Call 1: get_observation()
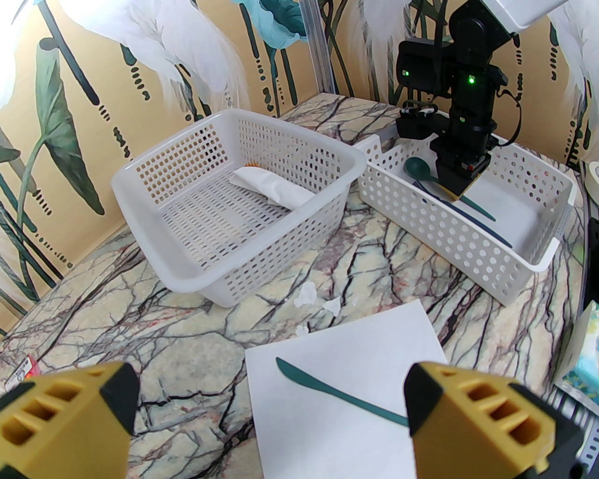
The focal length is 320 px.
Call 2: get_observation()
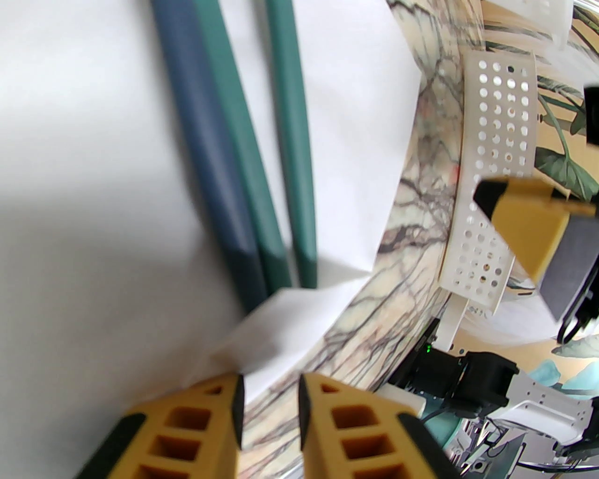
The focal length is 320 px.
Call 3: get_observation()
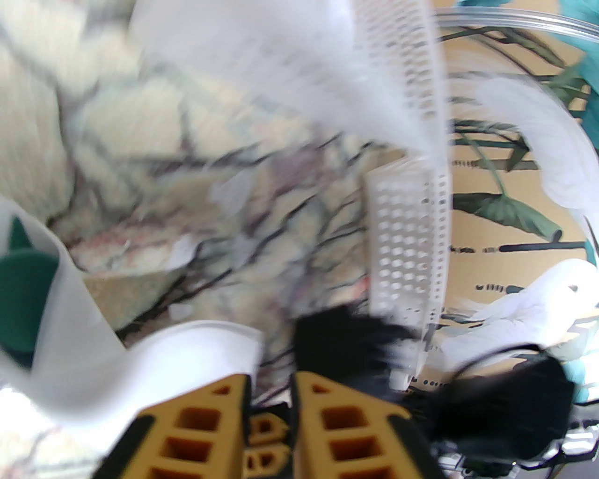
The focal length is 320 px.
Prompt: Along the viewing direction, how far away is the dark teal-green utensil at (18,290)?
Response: approximately 3.3 inches

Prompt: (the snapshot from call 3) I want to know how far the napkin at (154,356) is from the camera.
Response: approximately 5.6 inches

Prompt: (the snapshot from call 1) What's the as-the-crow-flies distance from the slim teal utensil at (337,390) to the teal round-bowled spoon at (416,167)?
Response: approximately 13.5 inches

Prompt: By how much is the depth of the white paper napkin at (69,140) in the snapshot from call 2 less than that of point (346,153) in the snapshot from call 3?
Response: 10.1 inches

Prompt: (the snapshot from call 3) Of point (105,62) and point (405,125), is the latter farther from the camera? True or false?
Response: true

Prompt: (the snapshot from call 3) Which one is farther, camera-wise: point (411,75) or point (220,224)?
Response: point (411,75)

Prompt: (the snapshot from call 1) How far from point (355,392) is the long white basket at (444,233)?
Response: approximately 7.7 inches

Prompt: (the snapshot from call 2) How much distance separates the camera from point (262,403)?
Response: approximately 4.4 inches

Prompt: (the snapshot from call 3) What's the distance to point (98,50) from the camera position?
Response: approximately 4.1 inches

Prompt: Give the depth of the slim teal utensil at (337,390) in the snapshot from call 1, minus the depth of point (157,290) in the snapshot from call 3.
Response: 4.8 inches

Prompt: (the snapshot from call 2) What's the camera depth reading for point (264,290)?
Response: approximately 3.2 inches

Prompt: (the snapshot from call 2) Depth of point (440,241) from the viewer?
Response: approximately 10.8 inches

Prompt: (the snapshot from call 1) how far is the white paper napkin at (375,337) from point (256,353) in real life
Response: approximately 4.9 inches

